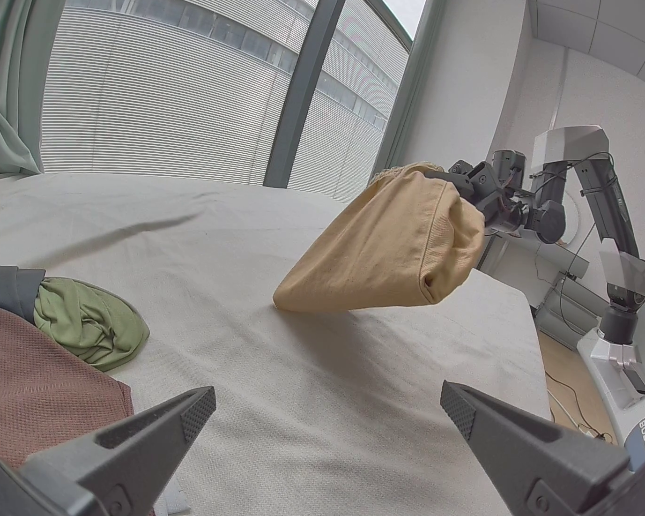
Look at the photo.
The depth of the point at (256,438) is 18 cm.
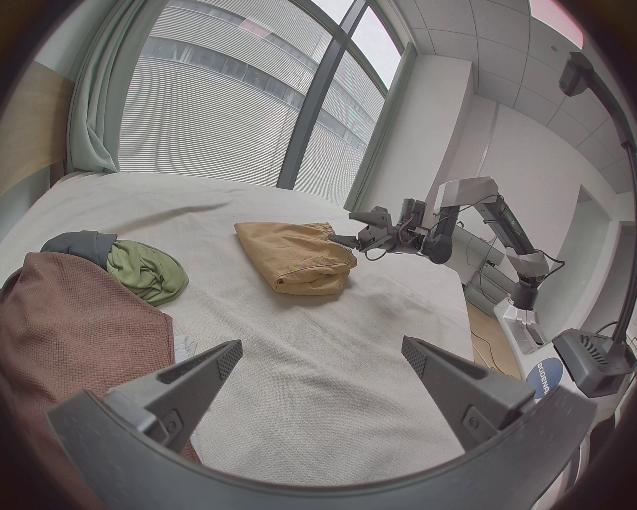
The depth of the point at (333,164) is 171 cm.
